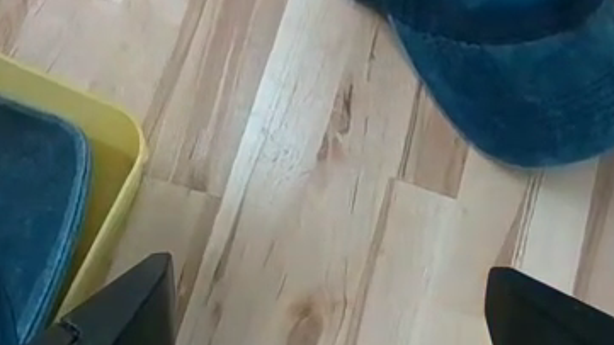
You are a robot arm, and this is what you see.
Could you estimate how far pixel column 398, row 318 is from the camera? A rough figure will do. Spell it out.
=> Thirty-one centimetres.
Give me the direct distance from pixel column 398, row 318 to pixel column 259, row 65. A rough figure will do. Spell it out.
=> Seventeen centimetres.
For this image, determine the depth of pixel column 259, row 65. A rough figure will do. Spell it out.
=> Thirty-three centimetres.
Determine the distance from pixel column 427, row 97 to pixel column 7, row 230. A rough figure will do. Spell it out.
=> Twenty-four centimetres.
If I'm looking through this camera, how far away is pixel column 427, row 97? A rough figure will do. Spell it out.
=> Thirty-four centimetres.
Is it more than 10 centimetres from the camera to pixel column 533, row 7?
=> Yes.
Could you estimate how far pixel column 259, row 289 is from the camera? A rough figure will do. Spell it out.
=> Thirty centimetres.
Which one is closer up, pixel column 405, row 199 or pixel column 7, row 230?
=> Pixel column 7, row 230.
